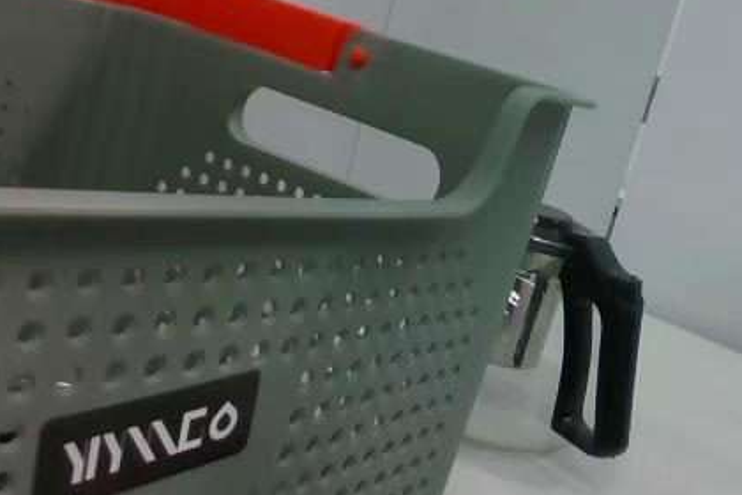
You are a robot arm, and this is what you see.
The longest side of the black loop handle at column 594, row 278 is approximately 11 centimeters.
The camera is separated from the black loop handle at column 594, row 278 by 53 centimeters.
